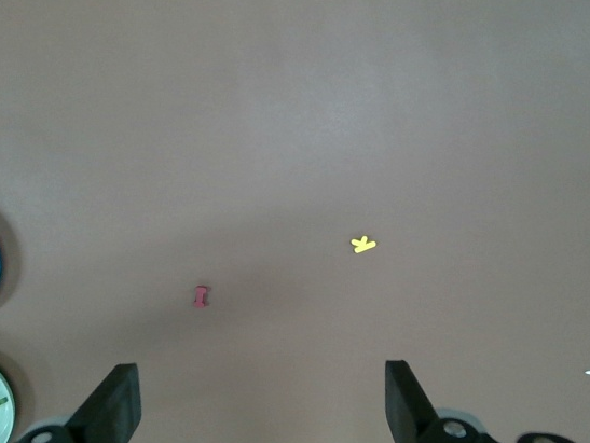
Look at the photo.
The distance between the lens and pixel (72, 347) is 0.643 m.
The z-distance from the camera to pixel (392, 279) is 0.633 m.
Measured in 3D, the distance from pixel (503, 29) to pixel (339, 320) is 0.484 m.
